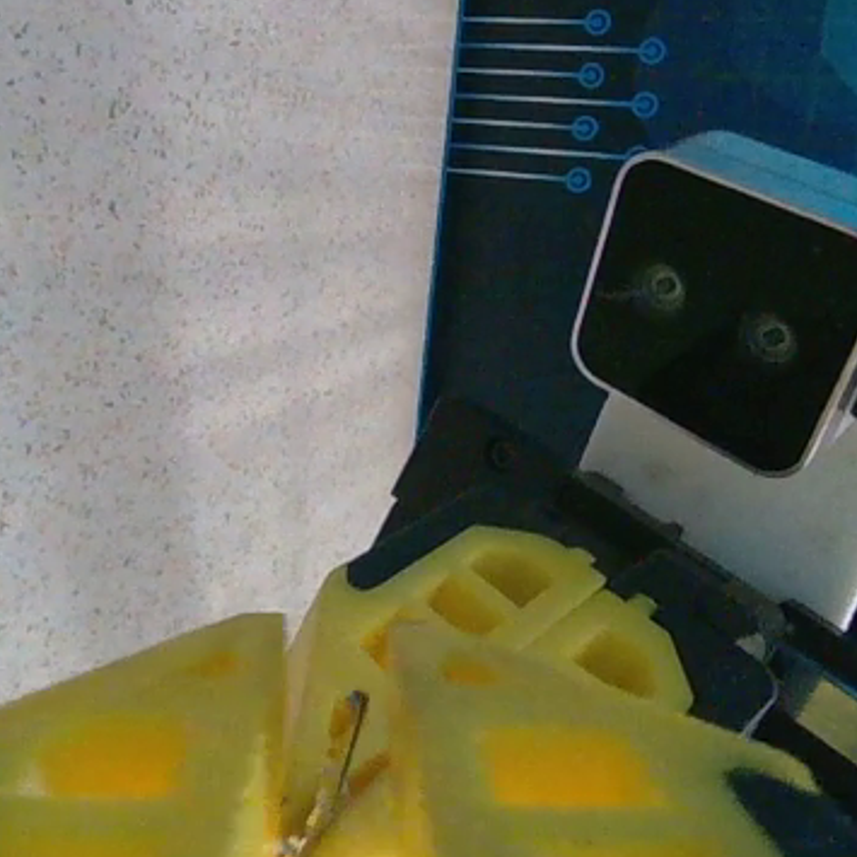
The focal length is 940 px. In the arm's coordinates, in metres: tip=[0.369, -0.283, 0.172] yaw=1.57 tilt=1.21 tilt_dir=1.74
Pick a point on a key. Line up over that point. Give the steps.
Key: pixel (341, 771)
Where the gripper would land: left of the picture
Error right in the picture ≈ 0.005 m
Error up in the picture ≈ -0.018 m
Picture right, in the arm's axes = (cos(yaw), sin(yaw)) = (cos(1.57), sin(1.57)) = (0.001, 1.000)
Picture up, in the arm's axes = (-sin(yaw), cos(yaw)) = (-1.000, 0.001)
Move = error right × picture right + error up × picture up = 0.005 × (0.001, 1.000) + (-0.018) × (-1.000, 0.001) = (0.018, 0.005) m
Goal = tip + move = (0.369, -0.283) + (0.018, 0.005) = (0.387, -0.278) m
Length of the move = √(0.018² + 0.005²) = 0.019 m
Lined up before the move (within 0.02 m)? 0.019 < 0.02, so yes
